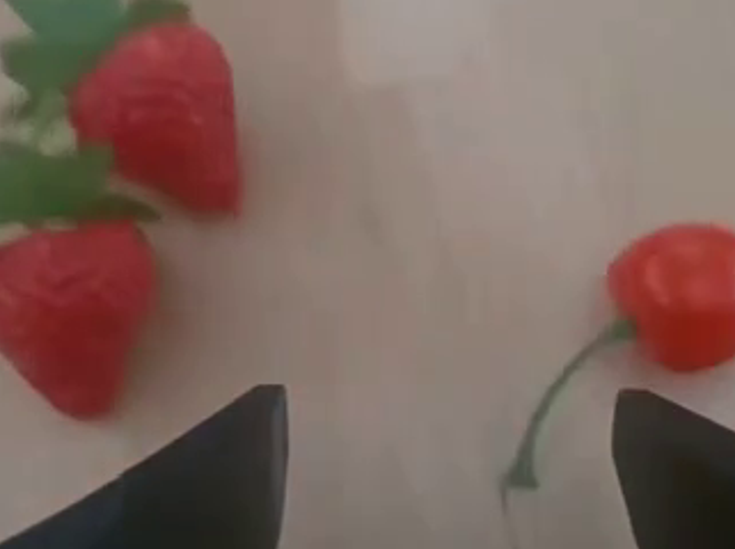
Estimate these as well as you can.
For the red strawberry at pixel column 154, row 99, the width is 3 cm.
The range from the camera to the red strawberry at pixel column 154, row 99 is 13 cm.
